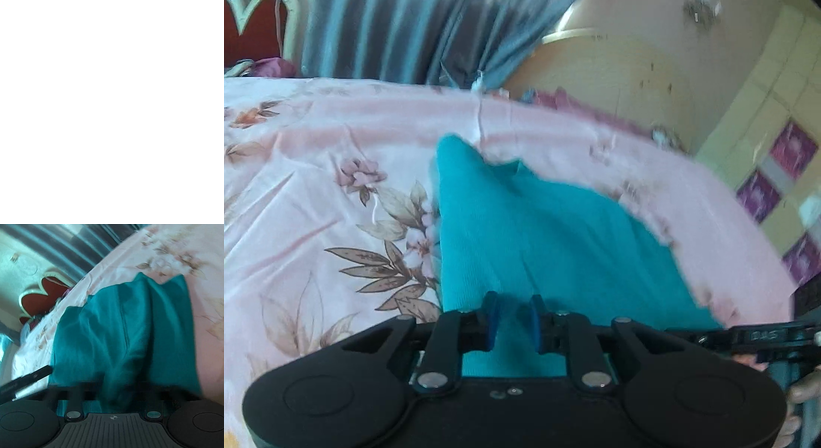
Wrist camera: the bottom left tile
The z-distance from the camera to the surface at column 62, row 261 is 137.4 cm.
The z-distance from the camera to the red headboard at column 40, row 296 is 177.9 cm.
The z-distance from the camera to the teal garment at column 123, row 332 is 15.9 cm.
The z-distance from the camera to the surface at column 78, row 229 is 108.5 cm.
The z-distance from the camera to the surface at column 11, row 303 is 191.6 cm.
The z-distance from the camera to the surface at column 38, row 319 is 190.0 cm.
